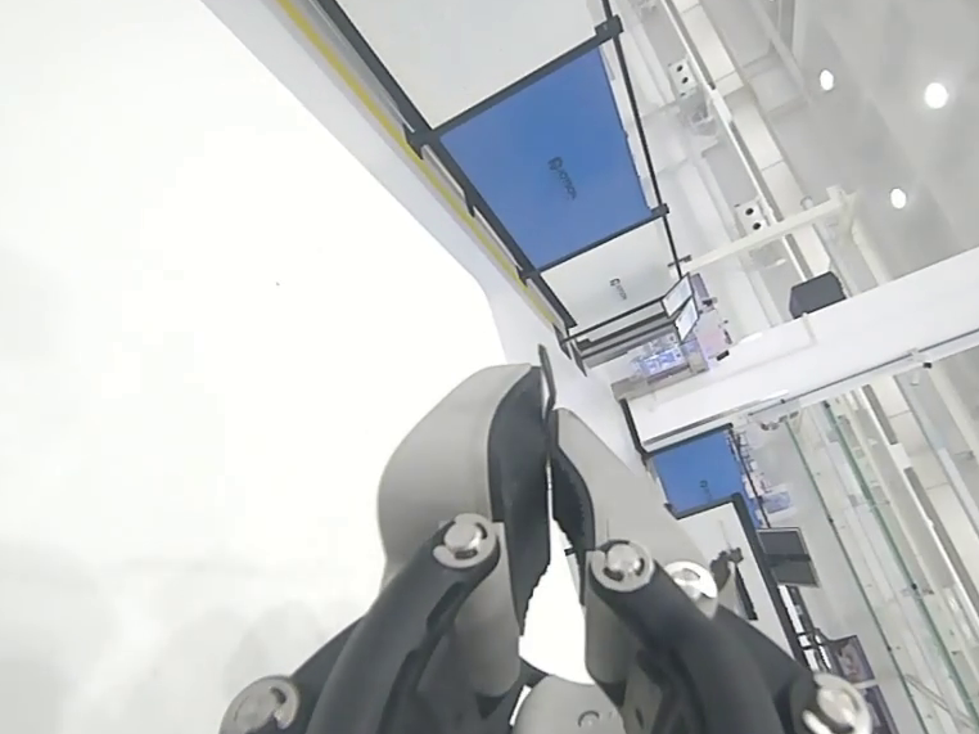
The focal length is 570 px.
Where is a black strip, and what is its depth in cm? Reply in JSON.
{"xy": [608, 31], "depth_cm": 197.1}
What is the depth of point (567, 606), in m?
0.633
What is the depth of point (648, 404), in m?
3.457
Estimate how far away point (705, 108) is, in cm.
452.1
